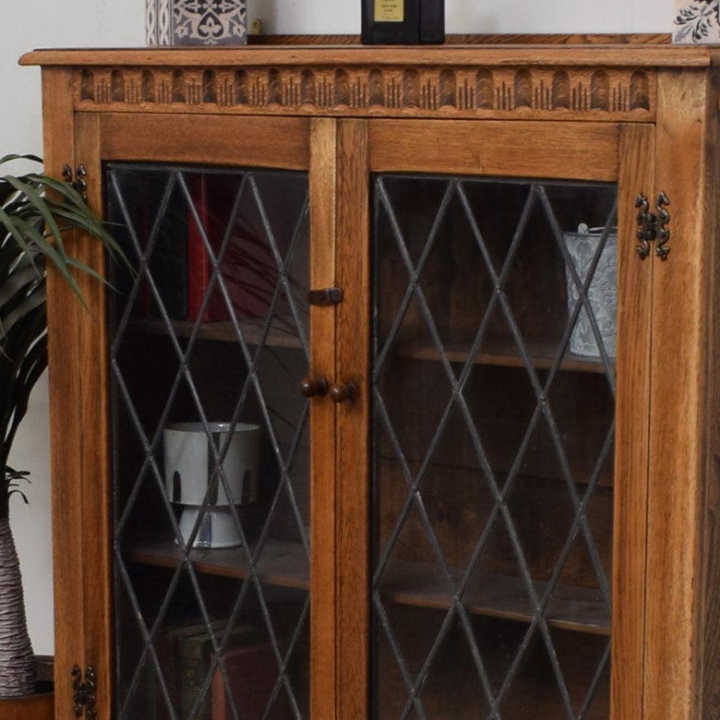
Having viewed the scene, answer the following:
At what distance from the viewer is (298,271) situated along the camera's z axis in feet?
9.58

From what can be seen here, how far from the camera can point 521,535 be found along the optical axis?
2701 mm

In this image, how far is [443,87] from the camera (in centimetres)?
272

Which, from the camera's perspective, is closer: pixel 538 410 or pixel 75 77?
pixel 538 410

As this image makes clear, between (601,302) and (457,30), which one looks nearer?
(601,302)

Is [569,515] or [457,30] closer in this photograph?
[569,515]

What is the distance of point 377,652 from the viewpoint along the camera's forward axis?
288 cm

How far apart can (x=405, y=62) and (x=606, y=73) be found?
0.31m

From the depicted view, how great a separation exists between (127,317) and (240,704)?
24.9 inches

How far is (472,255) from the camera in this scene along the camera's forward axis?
272 centimetres

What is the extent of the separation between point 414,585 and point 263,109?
2.39ft

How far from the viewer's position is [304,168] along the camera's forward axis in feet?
9.47

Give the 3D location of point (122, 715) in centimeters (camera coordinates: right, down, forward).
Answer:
(-39, 58, 322)

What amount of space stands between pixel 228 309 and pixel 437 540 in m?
0.50

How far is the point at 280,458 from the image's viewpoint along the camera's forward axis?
9.76 feet

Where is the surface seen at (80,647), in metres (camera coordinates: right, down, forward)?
(-0.46, 0.47, 3.24)

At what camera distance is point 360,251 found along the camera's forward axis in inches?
111

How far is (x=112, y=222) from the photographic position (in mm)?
3165

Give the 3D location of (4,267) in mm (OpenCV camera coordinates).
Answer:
(-586, -152, 3304)

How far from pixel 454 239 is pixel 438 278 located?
0.20 ft

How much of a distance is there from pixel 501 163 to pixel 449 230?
0.13 meters
